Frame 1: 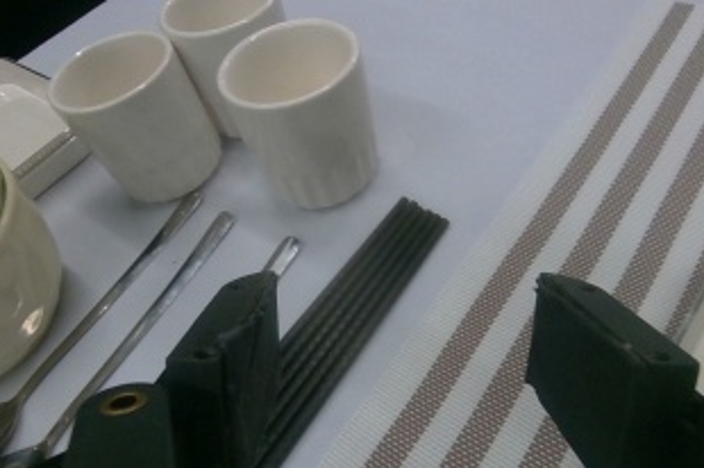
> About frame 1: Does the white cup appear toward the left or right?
left
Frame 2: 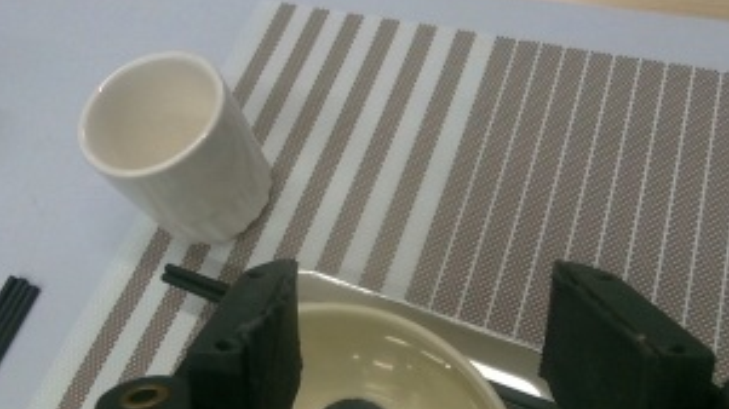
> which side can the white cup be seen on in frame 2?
left
